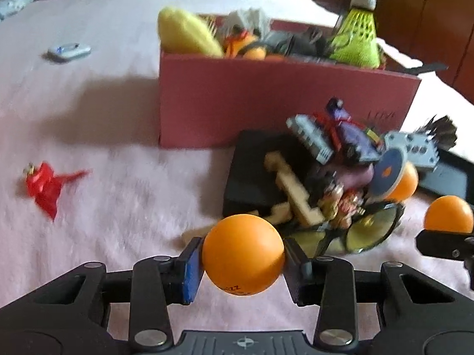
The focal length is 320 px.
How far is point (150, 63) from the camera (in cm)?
44.8
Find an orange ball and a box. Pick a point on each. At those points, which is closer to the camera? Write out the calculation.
Orange ball: at (243, 249), depth ≈ 12.1 cm
Box: at (211, 99), depth ≈ 26.9 cm
Depths: 12.1 < 26.9
Answer: orange ball
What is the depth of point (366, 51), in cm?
29.7
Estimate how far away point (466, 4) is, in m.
1.06
